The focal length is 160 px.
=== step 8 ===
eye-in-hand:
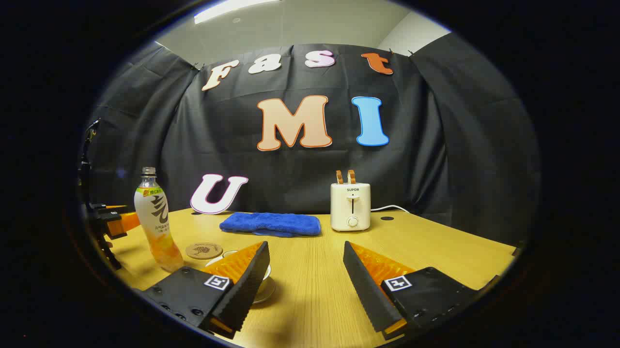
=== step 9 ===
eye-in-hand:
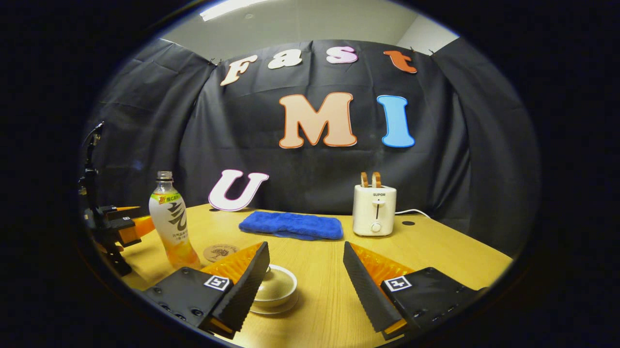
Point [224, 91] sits 0.867 m from the camera.
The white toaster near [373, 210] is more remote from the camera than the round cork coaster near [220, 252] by 0.133 m.
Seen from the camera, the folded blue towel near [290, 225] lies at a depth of 0.445 m.
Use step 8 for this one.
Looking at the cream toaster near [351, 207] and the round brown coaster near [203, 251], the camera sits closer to the round brown coaster.
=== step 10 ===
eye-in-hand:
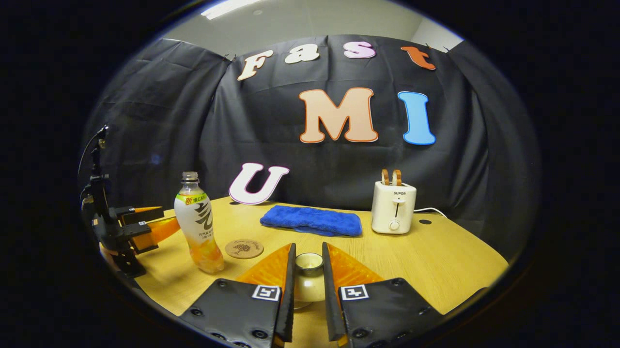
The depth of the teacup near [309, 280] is 0.101 m.
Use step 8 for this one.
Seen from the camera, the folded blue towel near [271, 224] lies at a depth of 0.439 m.
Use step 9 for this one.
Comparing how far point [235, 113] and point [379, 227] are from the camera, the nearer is point [379, 227].
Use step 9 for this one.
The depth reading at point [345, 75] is 0.691 m.
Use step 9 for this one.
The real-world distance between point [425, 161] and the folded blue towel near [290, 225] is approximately 0.655 m.
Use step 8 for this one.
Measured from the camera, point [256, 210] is 0.787 m away.
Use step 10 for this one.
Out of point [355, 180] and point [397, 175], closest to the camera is point [397, 175].
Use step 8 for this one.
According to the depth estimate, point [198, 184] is 0.782 m from the camera.
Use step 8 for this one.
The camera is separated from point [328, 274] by 0.226 m.
